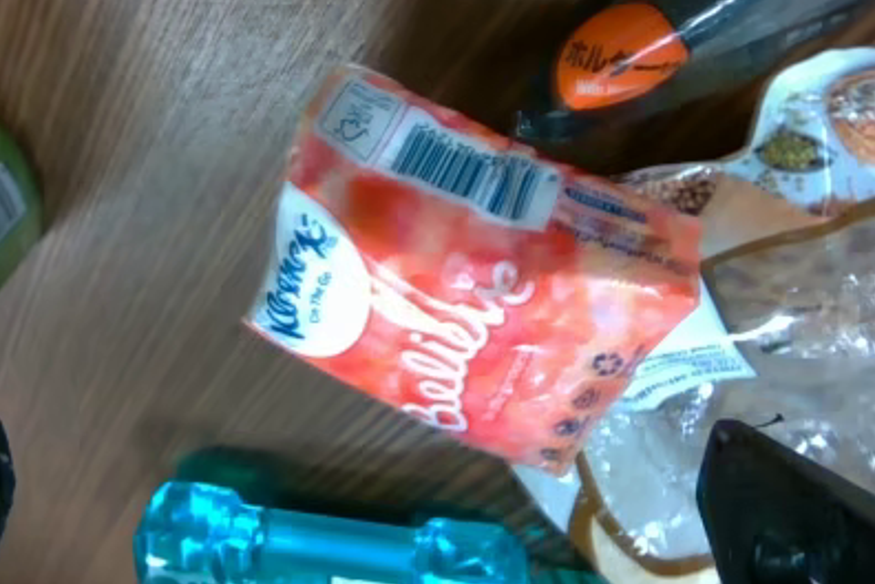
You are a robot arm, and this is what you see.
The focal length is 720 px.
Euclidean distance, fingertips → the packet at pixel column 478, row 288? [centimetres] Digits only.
3.5
